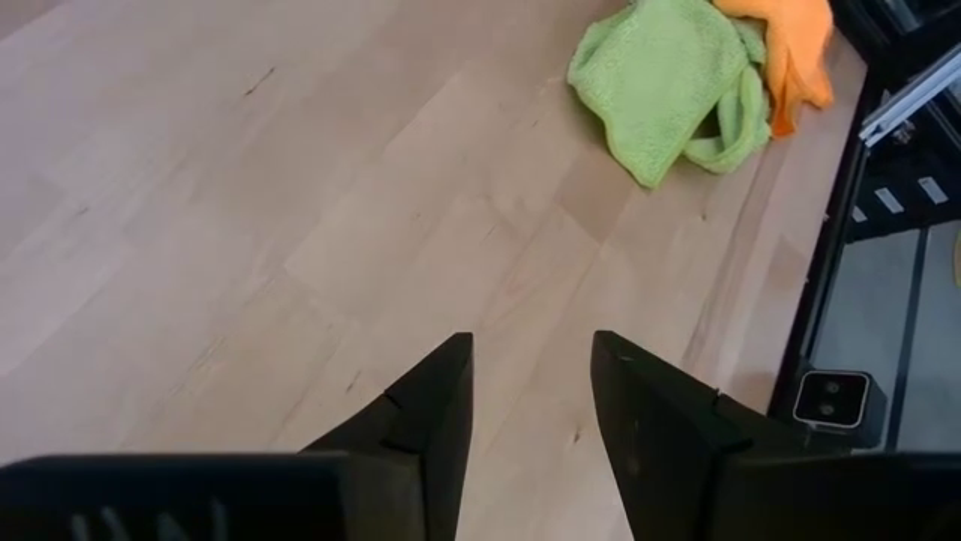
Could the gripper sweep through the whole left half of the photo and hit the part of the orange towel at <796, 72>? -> no
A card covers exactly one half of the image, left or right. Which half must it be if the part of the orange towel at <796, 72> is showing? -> left
